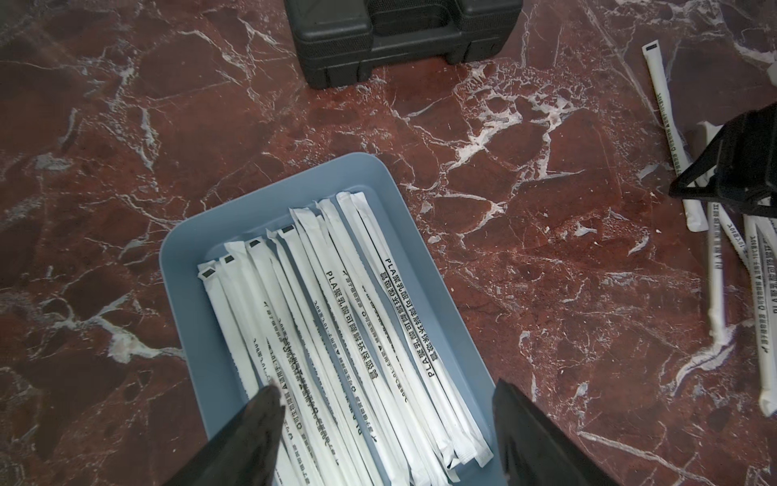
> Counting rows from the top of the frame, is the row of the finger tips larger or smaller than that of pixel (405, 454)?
smaller
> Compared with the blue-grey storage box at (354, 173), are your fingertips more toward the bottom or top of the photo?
bottom
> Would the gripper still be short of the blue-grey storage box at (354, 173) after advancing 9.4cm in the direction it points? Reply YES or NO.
YES
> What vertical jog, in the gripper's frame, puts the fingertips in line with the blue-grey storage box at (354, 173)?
2.6cm up
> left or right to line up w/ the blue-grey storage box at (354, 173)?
left
